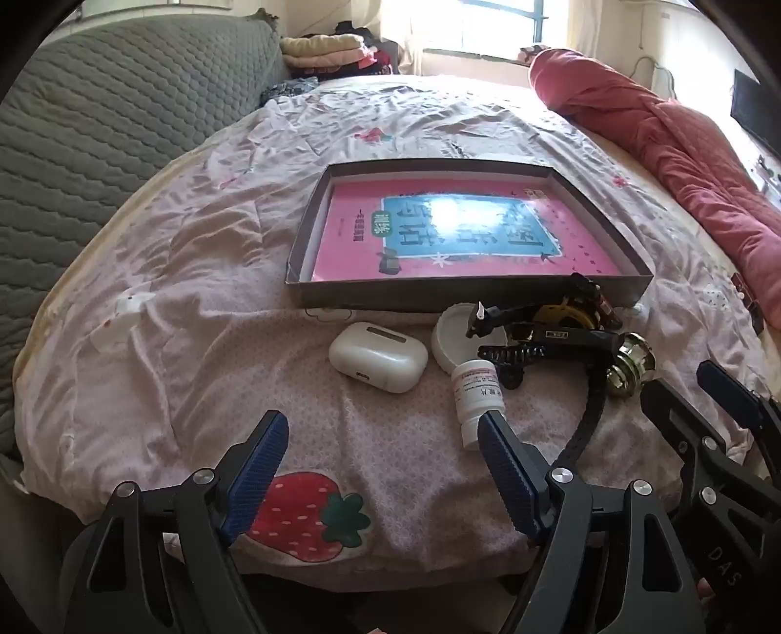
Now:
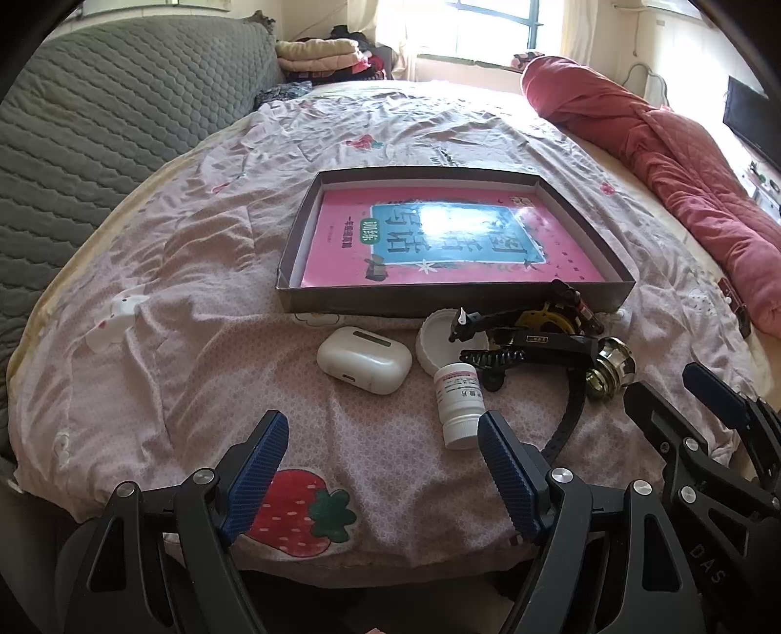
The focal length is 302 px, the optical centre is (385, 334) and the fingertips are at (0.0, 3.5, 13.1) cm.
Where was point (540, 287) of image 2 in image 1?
[559, 280]
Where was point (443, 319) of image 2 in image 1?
[460, 314]
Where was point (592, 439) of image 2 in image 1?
[612, 438]
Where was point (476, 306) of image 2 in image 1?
[494, 300]
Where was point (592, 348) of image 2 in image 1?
[612, 344]
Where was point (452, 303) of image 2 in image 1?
[469, 297]
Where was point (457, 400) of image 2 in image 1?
[476, 399]
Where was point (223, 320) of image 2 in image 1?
[231, 316]
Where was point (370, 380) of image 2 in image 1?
[384, 378]
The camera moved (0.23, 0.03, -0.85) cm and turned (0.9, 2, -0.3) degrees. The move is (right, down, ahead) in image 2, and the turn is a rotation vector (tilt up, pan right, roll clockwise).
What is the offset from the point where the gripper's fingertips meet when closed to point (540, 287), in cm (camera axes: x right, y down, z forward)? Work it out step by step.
Match in image 1: (559, 280)
Lens distortion: too large to triangulate
Estimated depth ≈ 19.6 cm
Right of the camera ≈ 11.2 cm
Down from the camera ≈ -3.4 cm
Offset = (right, down, depth) − fingertips = (11.2, -3.4, 19.6) − (0.0, 3.5, 13.1) = (11.2, -6.9, 6.5) cm
Between the fingers? no
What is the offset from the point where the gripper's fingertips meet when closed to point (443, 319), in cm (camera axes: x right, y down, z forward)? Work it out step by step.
Match in image 1: (460, 314)
Lens distortion: small
With the camera's turn undone = (460, 314) rotated by (-0.9, -2, 0.3) degrees = (449, 319)
Shift in x = 449 − 443 = 6 px, too small to triangulate
Estimated depth ≈ 20.6 cm
Right of the camera = (x − centre x) × depth / focal length = (443 − 385) × 20.6 / 302 = 4.0 cm
Down from the camera = (y − centre y) × depth / focal length = (319 − 334) × 20.6 / 302 = -1.0 cm
Offset = (right, down, depth) − fingertips = (4.0, -1.0, 20.6) − (0.0, 3.5, 13.1) = (4.0, -4.5, 7.5) cm
Between the fingers? no
